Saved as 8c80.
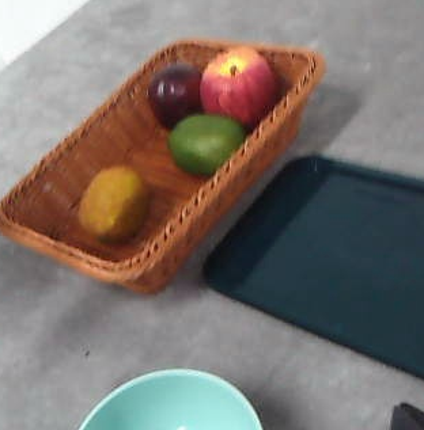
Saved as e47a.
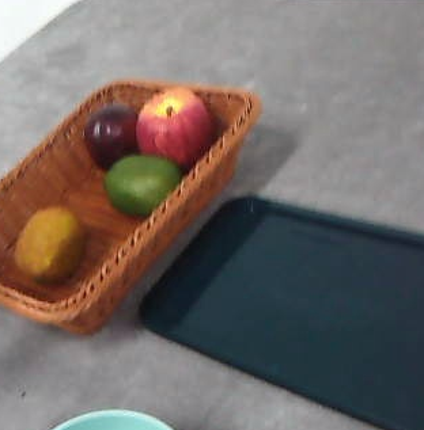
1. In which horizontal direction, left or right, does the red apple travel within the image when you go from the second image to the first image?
Right.
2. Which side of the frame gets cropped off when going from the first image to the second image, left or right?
Left.
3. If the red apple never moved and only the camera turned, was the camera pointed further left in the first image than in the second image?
Yes.
